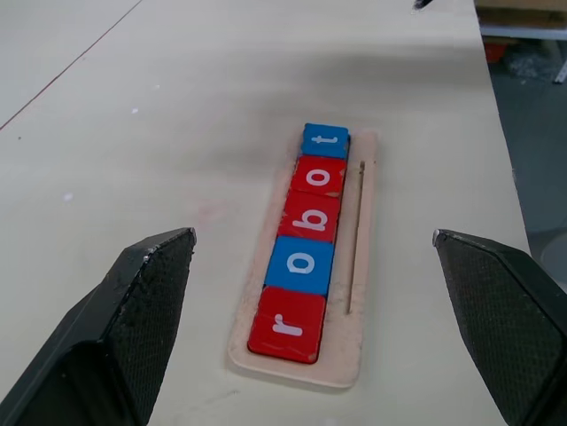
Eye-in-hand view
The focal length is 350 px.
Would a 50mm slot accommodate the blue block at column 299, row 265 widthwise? Yes.
